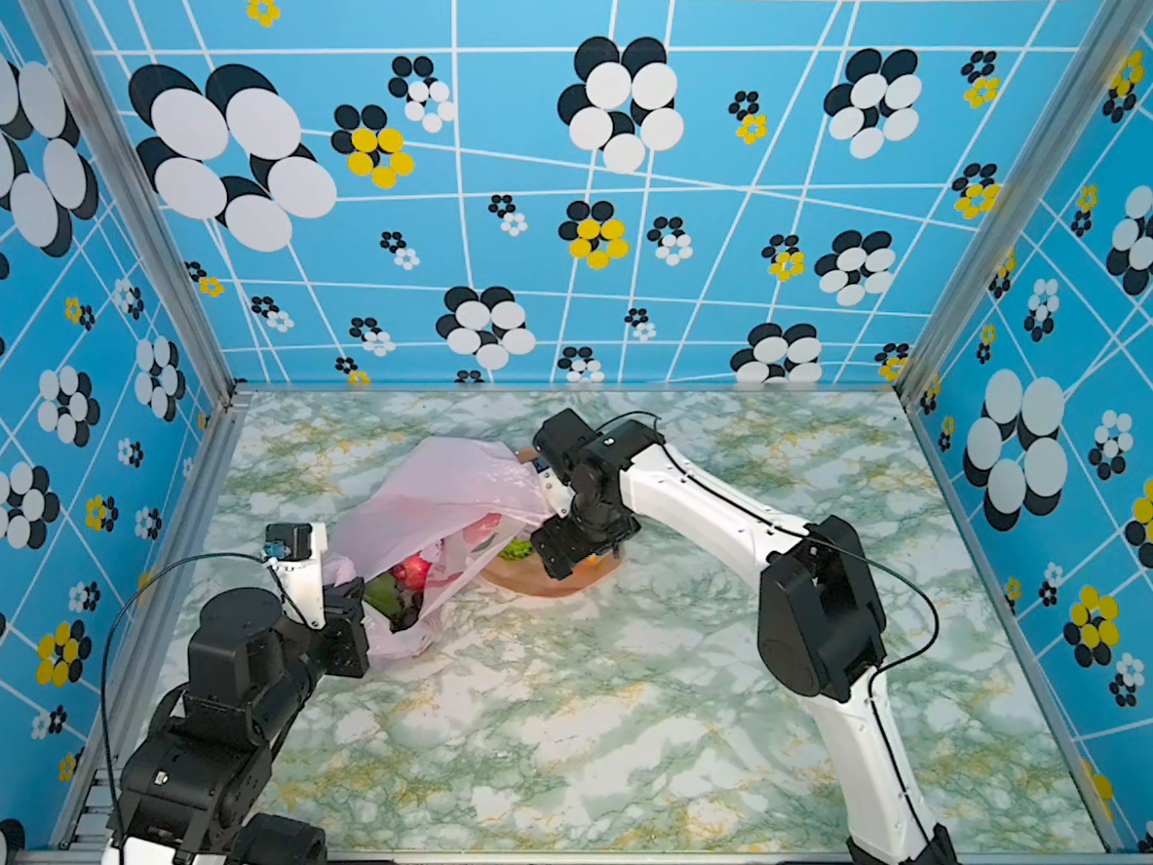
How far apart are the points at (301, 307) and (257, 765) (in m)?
0.802
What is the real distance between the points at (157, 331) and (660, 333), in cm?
78.4
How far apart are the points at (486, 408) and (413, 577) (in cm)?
36.2
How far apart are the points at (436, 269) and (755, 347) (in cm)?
54.9
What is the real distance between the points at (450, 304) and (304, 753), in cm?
68.2
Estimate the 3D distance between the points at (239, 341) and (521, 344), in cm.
47.1
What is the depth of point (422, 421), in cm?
118.6
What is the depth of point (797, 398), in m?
1.213
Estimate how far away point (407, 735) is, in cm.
86.6
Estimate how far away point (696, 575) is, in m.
1.002
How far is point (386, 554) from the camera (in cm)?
78.2
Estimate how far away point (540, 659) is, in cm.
92.3
